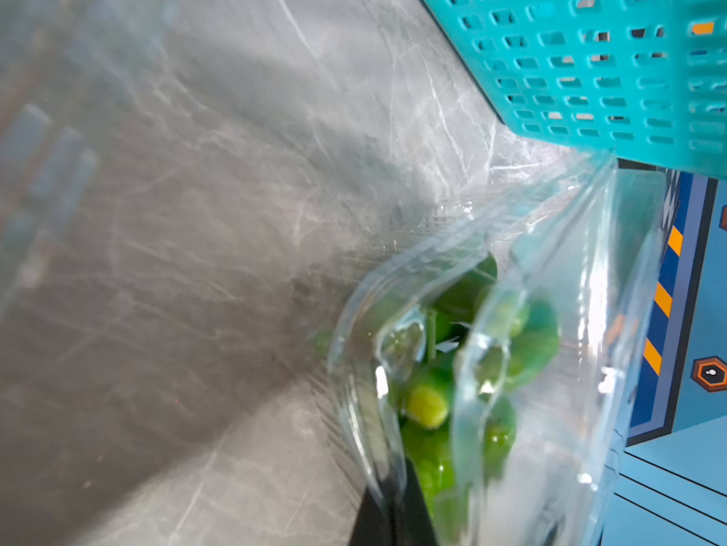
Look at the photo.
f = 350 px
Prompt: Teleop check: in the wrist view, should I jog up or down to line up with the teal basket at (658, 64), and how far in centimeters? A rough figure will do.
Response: Approximately 9 cm up.

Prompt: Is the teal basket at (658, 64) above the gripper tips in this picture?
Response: Yes.

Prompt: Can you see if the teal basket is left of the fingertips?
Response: no

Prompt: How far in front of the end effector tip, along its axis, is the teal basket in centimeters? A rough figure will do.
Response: Approx. 6 cm.

